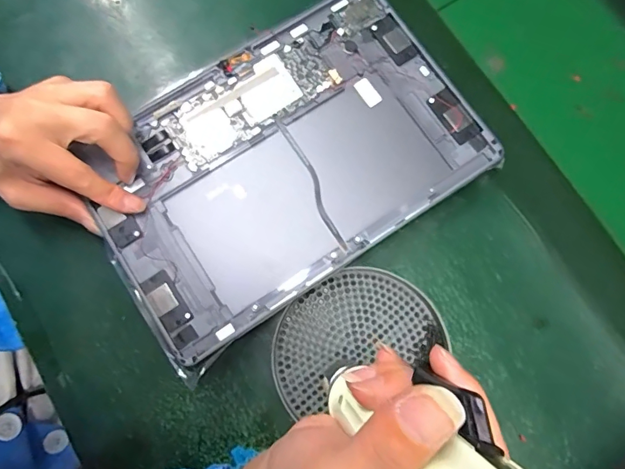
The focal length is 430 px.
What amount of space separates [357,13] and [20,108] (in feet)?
0.768

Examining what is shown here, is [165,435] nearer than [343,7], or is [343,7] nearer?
[165,435]

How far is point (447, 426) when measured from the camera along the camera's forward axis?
0.414 feet

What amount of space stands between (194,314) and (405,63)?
0.752 ft

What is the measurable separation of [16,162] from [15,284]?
3.89 inches

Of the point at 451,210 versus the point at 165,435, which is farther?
the point at 451,210

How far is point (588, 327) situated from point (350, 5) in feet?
0.942

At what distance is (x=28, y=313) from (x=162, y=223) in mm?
118

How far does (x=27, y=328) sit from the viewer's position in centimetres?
29.1

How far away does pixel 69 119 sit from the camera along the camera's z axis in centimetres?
24.4

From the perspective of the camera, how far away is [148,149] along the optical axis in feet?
0.951

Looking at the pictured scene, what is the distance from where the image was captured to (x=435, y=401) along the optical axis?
126 millimetres

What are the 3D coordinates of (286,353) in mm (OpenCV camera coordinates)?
(-18, 79, 285)

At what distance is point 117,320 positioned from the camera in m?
0.295

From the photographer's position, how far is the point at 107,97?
25.3 centimetres

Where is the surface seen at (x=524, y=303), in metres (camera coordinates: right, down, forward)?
(0.150, 0.049, 0.312)

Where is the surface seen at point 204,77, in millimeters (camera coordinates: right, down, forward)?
(-77, -112, 301)

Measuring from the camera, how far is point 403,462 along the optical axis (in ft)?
0.431

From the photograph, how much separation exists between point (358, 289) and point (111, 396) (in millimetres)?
183

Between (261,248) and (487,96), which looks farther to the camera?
(487,96)

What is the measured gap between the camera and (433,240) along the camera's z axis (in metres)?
0.313
